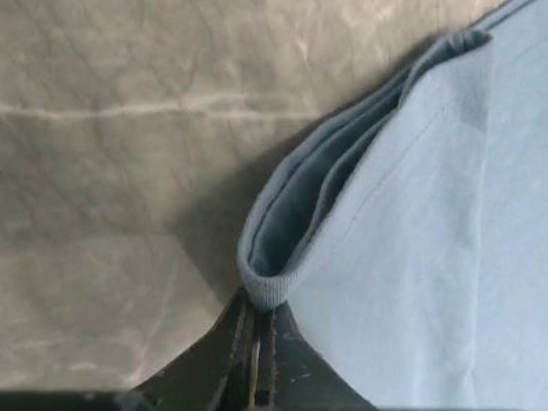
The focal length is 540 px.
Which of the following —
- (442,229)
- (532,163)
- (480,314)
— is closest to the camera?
(442,229)

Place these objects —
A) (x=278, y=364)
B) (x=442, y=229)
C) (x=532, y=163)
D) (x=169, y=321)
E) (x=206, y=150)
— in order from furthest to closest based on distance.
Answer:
(x=532, y=163) → (x=442, y=229) → (x=169, y=321) → (x=206, y=150) → (x=278, y=364)

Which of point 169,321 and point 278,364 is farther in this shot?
point 169,321

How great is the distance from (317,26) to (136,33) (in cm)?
5.0

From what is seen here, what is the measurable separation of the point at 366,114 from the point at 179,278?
0.08m

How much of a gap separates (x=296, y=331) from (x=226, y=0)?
80 millimetres

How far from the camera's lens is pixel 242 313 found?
0.12 metres

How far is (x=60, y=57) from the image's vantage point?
0.12 m

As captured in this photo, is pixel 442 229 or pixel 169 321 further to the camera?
pixel 442 229

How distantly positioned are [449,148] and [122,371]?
0.433ft

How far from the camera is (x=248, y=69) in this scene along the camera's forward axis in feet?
0.47

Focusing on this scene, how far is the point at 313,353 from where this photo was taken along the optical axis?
97 mm

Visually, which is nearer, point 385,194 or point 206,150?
point 206,150

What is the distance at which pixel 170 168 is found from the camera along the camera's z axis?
0.15 metres

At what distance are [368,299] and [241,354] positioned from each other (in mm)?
110

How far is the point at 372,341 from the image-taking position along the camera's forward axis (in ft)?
0.69

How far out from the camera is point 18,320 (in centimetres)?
14.4

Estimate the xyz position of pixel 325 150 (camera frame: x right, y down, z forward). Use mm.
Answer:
(16, -17, 165)

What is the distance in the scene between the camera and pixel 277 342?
101 mm

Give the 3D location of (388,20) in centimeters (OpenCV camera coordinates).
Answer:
(3.3, -5.4, 16.0)

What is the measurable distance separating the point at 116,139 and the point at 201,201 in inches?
1.23

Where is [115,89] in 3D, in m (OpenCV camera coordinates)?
(-0.037, -0.027, 0.129)

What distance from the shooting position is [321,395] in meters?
0.08
